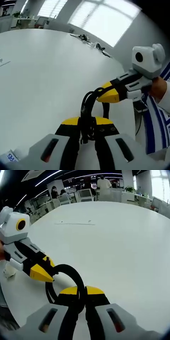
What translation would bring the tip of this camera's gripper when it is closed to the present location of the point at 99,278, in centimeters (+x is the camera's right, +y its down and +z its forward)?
(3.4, 0.9, 5.7)

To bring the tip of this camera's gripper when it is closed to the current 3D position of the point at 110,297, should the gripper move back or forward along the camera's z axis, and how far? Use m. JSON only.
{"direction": "forward", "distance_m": 0.020}

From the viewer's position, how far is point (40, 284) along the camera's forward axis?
7.73 inches

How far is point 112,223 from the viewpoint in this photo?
1.115 feet

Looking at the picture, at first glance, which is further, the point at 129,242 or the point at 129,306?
the point at 129,242

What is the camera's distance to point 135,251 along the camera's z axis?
213 mm

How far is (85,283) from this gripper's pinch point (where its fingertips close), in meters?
0.058

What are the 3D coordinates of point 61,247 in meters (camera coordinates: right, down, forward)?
(-0.092, -0.029, 0.287)

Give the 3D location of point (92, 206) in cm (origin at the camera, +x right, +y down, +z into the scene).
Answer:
(7.7, -44.3, 58.4)

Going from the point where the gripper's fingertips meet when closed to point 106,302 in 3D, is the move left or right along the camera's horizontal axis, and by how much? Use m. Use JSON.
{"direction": "right", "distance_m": 0.020}

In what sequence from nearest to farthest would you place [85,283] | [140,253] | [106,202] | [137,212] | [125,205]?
[85,283]
[140,253]
[137,212]
[125,205]
[106,202]

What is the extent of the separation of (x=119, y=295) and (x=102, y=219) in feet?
1.229

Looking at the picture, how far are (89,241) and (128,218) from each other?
315 mm

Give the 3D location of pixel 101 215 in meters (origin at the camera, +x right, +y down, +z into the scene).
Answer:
(0.109, -0.253, 0.423)

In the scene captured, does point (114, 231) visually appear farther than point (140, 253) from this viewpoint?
Yes

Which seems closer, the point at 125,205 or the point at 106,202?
the point at 125,205

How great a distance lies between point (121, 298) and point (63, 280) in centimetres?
16.0

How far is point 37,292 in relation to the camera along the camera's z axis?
0.588 ft

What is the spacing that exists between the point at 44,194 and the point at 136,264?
6502mm

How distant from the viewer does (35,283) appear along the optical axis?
20.0cm

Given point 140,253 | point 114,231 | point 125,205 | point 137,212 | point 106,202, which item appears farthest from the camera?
point 106,202

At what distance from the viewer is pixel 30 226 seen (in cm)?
61.1

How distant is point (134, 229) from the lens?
28.7 centimetres

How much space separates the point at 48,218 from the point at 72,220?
341 mm

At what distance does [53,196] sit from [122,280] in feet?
12.682

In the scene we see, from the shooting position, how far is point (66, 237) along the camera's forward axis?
0.324 m

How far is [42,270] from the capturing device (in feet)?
0.401
